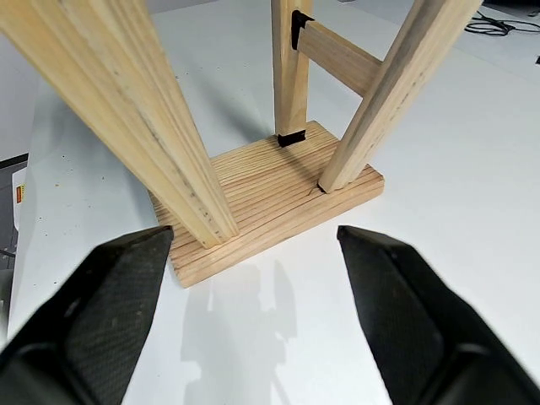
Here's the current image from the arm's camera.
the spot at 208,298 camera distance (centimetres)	23
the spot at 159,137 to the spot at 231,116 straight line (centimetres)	31
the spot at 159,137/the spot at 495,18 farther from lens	spot at 495,18
